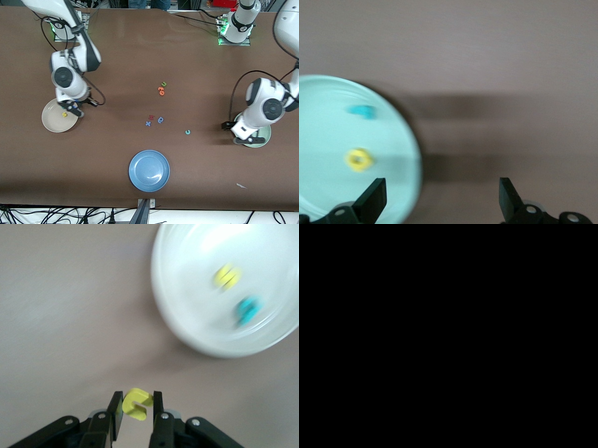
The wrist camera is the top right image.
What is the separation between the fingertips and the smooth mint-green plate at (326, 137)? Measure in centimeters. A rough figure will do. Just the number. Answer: 16
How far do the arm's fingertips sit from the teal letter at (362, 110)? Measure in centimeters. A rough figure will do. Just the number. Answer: 12
